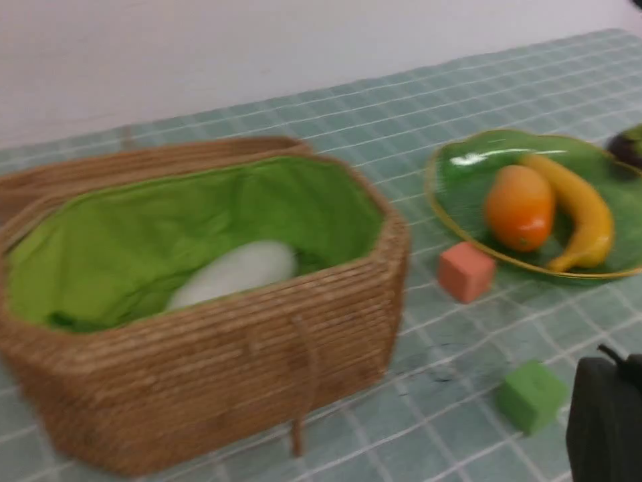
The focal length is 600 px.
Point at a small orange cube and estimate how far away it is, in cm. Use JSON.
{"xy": [467, 266], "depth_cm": 53.5}
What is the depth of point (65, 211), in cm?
42.1
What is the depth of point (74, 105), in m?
0.692
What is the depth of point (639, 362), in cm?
11.0
